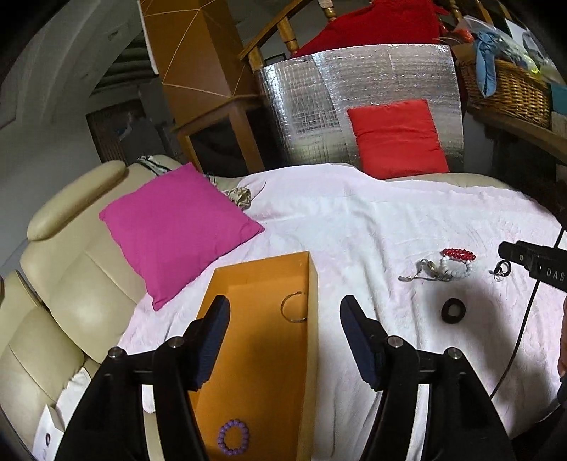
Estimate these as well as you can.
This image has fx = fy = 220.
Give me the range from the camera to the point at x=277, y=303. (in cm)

38.9 centimetres from the camera.

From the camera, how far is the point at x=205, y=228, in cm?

It's about 57.8 centimetres away.

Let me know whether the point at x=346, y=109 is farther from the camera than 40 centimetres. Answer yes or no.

Yes

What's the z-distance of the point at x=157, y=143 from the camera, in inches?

Approximately 148.3 inches.

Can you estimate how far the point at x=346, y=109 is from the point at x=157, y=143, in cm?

My estimate is 442.9 centimetres.

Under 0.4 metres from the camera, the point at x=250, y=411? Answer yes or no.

Yes

